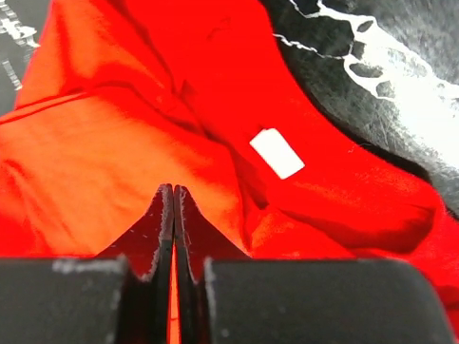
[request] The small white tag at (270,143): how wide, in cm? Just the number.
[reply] 1.4
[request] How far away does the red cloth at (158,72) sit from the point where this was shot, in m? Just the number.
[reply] 0.194
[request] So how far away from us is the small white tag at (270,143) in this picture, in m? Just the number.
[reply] 0.190
